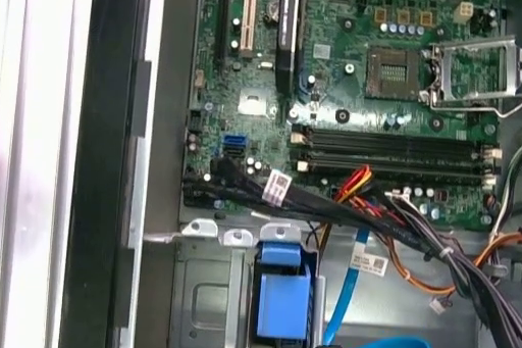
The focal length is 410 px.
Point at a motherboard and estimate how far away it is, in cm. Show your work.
Position in the image: (337, 65)
Opposite edges: (194, 65), (507, 96)
Span in the image = √((507 − 194)² + (96 − 65)²) = 315 px
Physical span ≈ 23.8 cm
Distance from the camera = focal length × physical span ÷ span in the image = 410 × 23.8 ÷ 315 = 31.0 cm
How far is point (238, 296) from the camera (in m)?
0.174
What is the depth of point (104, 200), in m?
0.155
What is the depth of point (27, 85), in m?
0.332
